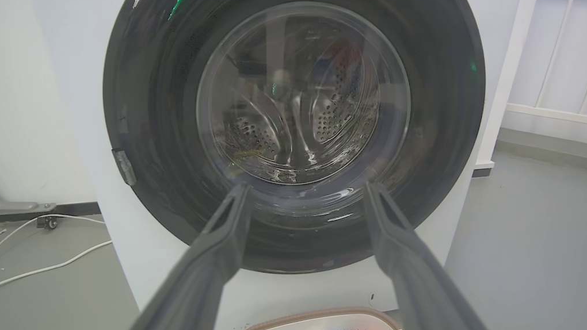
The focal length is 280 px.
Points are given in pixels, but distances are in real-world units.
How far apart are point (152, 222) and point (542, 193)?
141.2 cm

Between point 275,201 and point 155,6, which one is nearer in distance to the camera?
point 155,6

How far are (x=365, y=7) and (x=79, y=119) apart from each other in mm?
376

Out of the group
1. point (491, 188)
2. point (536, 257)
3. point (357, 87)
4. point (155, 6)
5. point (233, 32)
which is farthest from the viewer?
point (491, 188)

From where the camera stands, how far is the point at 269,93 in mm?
423

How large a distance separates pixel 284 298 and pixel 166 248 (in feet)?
0.786

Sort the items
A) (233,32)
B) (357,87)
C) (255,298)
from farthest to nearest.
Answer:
(255,298)
(357,87)
(233,32)

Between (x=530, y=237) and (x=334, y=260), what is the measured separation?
32.36 inches

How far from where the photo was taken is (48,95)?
88.6 centimetres

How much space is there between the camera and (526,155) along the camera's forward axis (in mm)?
1434

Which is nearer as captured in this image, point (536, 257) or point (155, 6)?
point (155, 6)

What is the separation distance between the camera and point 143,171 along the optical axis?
1.227 ft

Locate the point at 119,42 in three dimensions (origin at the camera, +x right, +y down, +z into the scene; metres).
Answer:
(-0.185, -0.131, 0.316)

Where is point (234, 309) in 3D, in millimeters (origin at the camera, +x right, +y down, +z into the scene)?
(-113, 277, 542)

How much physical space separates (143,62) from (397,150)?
0.360 metres

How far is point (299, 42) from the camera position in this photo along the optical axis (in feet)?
1.253

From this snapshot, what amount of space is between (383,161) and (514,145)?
1.491m

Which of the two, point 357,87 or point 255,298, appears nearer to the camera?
point 357,87

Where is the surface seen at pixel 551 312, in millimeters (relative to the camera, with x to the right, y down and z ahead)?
(635, 366, 607)

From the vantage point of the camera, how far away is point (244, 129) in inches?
17.36

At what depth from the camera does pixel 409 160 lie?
0.423m

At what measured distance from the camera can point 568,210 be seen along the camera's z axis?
0.956 m

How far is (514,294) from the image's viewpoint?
0.665 m
